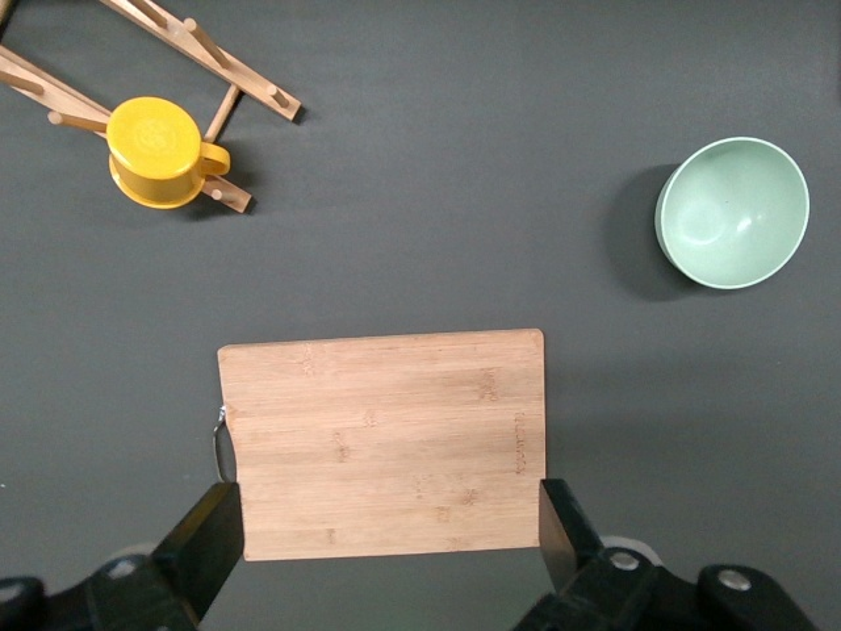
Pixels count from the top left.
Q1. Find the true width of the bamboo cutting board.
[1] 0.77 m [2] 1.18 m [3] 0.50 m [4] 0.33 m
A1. 4

